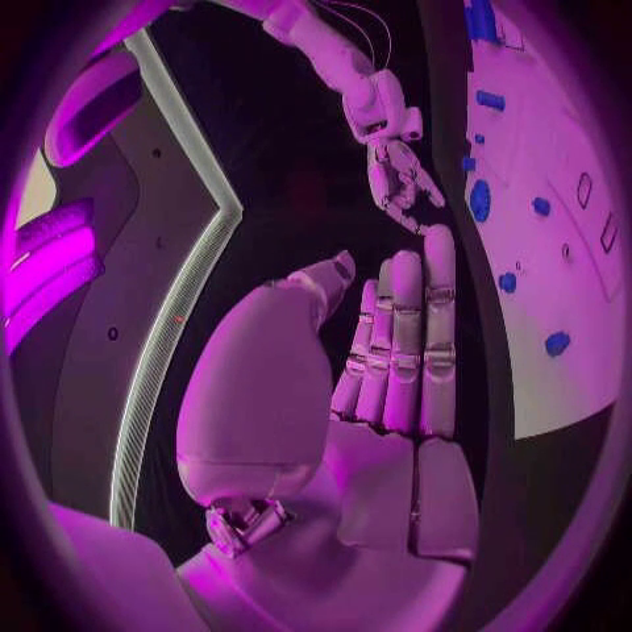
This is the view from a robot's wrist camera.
Between pixel <174, 344> and pixel <207, 232>, the object deeper in the scene is pixel <207, 232>.
distance from pixel <191, 249> to pixel <175, 296> is roughly 262 mm
The depth of pixel <199, 285> is 991 mm.
Of the pair pixel <191, 249> and pixel <474, 241>, the one farther out is pixel <191, 249>.
A straight line from pixel <474, 241> to pixel <175, 311> would be 1333 mm long.
Pixel <175, 296> lies at roughly 880 mm from the camera.
The distance of pixel <207, 232> from pixel <199, 285> is about 291 mm.
The camera's distance to pixel <175, 311> comes out to 880 mm.
